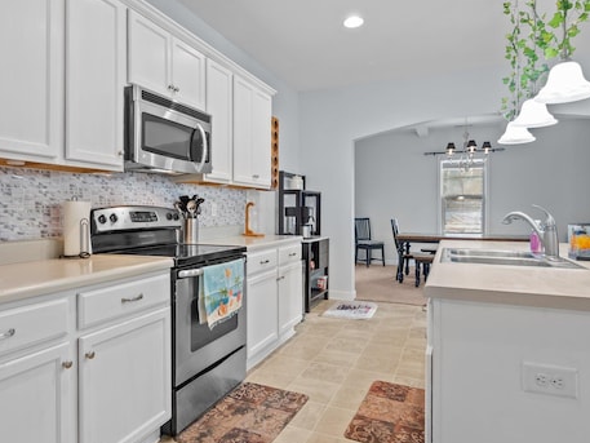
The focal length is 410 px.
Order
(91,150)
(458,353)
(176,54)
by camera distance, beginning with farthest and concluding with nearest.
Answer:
(176,54), (91,150), (458,353)

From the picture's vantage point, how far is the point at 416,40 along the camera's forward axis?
385 cm

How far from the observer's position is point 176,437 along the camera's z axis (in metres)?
2.07

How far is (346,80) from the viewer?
5.00 m

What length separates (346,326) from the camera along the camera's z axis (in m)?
4.15

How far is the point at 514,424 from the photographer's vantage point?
1.30m

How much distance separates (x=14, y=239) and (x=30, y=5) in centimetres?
104

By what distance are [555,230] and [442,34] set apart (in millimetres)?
2146

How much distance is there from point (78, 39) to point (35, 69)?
0.99ft

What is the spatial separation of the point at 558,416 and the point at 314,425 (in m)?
1.32

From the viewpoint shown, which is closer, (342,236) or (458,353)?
(458,353)

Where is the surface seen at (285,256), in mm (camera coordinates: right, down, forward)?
(-87, 291, 3517)

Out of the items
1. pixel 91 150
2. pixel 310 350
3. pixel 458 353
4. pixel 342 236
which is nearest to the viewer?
pixel 458 353

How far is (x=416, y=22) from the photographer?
348 cm

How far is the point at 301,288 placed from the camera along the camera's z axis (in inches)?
156

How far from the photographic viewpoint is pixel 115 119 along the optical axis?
6.86ft

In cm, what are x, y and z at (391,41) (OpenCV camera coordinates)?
(90, -169, 387)

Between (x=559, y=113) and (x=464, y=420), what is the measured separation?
13.3 ft

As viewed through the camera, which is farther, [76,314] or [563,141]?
[563,141]

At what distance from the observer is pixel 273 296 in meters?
3.25

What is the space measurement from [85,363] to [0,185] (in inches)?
37.0

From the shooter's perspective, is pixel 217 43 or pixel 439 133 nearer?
pixel 217 43

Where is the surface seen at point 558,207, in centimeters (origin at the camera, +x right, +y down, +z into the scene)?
(451, -26, 744)
